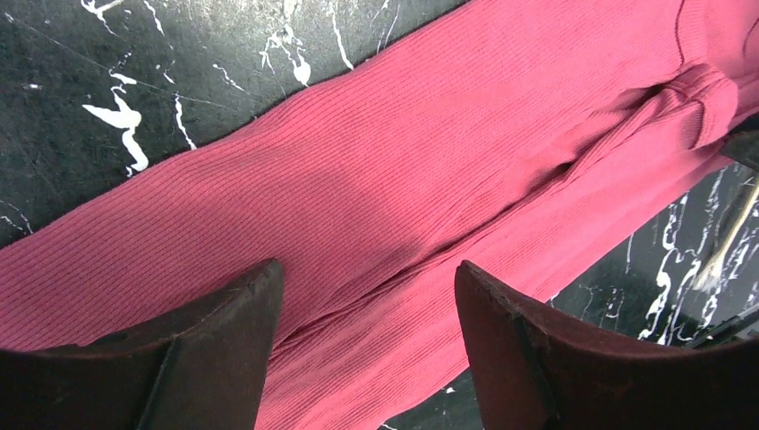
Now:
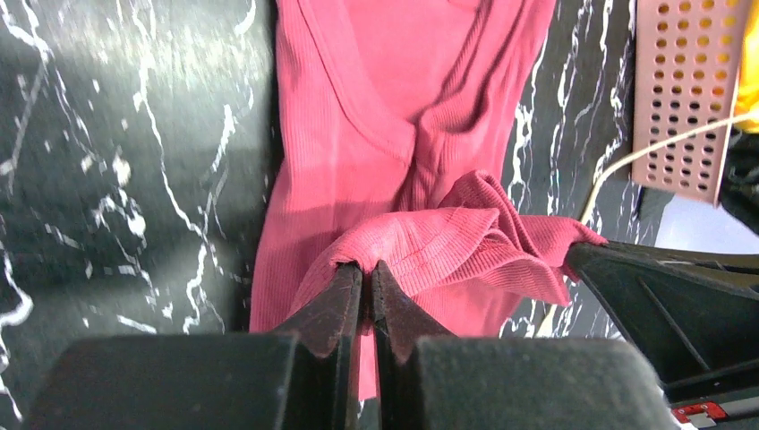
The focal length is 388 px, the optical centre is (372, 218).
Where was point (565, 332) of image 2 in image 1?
[732, 275]
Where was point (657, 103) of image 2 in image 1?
out of view
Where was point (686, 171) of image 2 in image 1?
out of view
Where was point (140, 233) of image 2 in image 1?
[305, 82]
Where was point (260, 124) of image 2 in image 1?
out of view
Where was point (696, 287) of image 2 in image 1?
out of view
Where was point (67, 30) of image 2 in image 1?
out of view
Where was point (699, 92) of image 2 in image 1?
out of view
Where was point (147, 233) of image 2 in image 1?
[312, 84]
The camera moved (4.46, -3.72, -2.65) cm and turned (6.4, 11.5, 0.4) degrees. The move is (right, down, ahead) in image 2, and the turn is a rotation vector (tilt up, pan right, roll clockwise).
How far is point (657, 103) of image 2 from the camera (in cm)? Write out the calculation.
Same point in image 1: out of view, so can't triangulate
Depth by eye ≈ 38.7 cm
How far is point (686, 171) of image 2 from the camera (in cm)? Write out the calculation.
Same point in image 1: out of view, so can't triangulate
Depth by eye ≈ 40.3 cm
